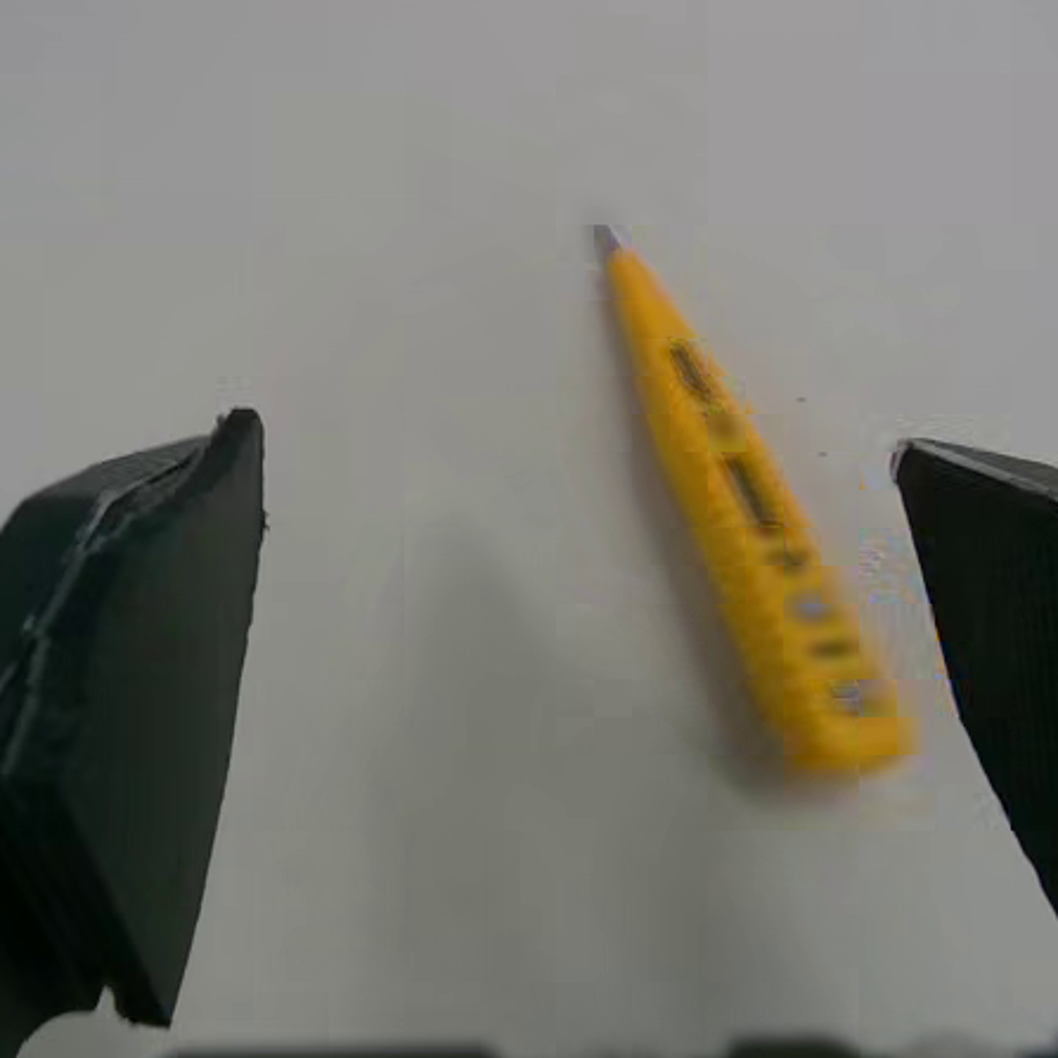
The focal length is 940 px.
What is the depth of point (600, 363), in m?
0.181
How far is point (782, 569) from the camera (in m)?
0.142
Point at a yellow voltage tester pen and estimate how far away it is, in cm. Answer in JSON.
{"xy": [827, 704], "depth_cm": 12.7}
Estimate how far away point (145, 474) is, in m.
0.076
